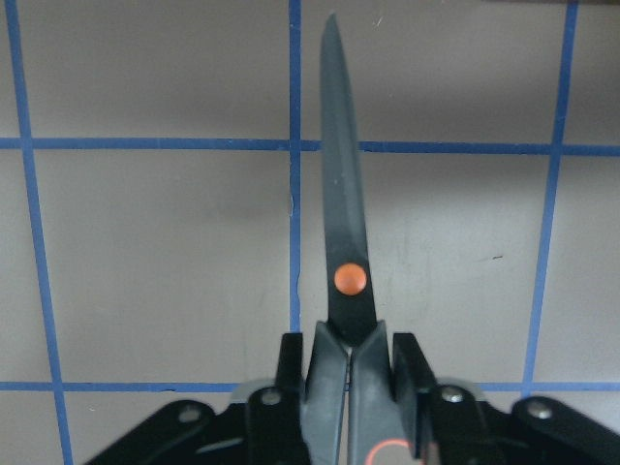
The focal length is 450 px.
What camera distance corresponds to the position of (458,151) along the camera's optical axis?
41.2 centimetres

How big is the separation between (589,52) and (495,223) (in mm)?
171

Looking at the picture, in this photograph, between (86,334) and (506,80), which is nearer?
(506,80)

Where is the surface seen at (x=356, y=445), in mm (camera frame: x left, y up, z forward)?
(-14, -69, 145)

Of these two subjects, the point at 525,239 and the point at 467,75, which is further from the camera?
the point at 525,239

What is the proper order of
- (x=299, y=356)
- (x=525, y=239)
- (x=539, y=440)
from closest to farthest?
(x=539, y=440) → (x=299, y=356) → (x=525, y=239)

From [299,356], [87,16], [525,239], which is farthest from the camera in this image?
[525,239]

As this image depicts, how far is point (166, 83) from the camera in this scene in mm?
398

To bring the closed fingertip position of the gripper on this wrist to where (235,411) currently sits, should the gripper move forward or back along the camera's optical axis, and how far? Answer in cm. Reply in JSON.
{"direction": "back", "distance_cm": 4.2}

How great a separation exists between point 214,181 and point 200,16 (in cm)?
14.3

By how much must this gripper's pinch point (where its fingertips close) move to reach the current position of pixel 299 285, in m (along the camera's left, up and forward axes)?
(0.026, 0.006, 0.273)

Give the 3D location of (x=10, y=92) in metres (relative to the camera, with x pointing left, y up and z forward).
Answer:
(0.272, 0.124, 0.398)

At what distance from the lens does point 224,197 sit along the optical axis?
0.417 metres

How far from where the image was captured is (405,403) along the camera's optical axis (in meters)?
0.135

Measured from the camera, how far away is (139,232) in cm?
42.2

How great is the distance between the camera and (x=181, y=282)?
43.2 centimetres

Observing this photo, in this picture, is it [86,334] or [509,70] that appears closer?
[509,70]

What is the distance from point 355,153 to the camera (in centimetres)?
14.9

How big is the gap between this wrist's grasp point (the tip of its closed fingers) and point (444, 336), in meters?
0.311

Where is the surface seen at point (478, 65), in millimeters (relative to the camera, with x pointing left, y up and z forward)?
(-146, 148, 399)

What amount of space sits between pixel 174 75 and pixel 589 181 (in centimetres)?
39.3

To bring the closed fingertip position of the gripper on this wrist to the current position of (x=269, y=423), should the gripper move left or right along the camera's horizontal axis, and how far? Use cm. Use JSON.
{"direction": "left", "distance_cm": 2.2}

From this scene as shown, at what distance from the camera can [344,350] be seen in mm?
145

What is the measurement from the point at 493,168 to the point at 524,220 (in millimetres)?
59

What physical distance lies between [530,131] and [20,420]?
57.7 cm

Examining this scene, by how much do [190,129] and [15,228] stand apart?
0.630 feet

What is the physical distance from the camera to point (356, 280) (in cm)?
14.3
